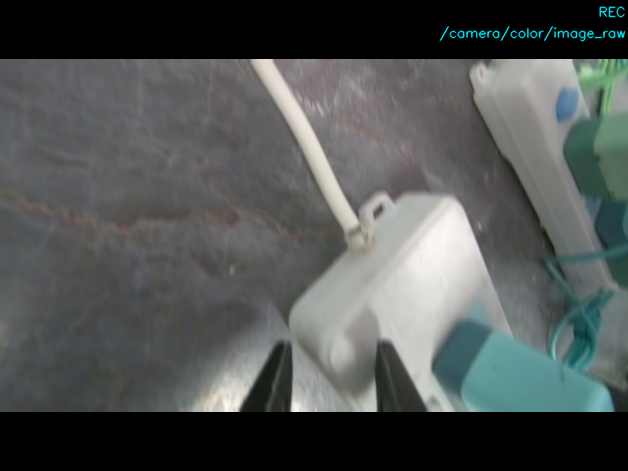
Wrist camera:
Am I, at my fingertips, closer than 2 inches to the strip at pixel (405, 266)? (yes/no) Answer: Yes.
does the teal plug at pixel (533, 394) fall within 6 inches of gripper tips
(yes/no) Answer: Yes.
